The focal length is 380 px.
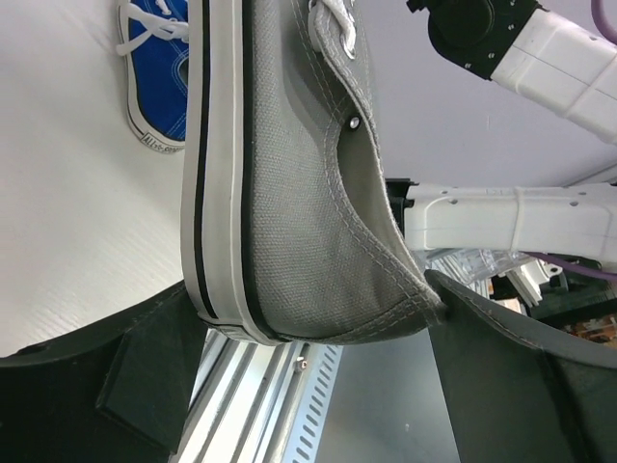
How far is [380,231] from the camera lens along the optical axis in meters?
0.123

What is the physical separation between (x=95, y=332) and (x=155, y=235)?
0.863 feet

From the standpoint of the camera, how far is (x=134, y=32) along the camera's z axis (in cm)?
36.9

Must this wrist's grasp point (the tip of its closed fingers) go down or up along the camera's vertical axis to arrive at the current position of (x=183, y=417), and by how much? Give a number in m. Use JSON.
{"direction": "down", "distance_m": 0.040}

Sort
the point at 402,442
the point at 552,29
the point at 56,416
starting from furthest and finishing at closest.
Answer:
the point at 402,442, the point at 552,29, the point at 56,416

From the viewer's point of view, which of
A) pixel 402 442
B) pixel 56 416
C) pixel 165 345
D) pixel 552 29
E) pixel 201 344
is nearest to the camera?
pixel 56 416

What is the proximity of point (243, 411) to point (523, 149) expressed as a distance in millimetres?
597

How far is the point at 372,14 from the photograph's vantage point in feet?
1.871

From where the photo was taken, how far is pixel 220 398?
315 millimetres

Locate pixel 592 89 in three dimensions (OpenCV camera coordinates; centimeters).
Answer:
(20.6, -10.5, 27.5)

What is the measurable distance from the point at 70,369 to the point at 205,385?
271 millimetres

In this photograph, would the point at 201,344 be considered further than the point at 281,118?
Yes

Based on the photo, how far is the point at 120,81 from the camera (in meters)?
0.374

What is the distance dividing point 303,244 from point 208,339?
252mm

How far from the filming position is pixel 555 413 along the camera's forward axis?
0.065 metres

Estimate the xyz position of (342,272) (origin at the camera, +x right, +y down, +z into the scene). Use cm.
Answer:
(0.9, 1.3, 11.8)

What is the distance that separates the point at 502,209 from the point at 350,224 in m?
0.277

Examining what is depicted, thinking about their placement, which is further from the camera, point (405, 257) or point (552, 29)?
point (552, 29)

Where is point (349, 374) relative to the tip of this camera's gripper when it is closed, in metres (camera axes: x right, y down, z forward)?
(0.042, 0.150, 0.296)

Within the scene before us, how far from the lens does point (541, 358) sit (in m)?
0.070

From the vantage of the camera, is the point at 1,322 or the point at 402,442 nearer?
the point at 1,322

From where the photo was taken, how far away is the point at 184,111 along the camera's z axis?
1.123ft

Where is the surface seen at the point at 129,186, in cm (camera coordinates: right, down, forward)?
(-16.3, -4.0, 33.3)

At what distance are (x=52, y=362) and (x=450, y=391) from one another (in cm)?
10.6

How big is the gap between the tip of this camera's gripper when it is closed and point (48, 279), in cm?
21.2

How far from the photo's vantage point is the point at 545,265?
1.228m

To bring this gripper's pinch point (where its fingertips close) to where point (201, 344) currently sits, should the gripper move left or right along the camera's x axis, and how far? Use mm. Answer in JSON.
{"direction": "left", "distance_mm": 42}
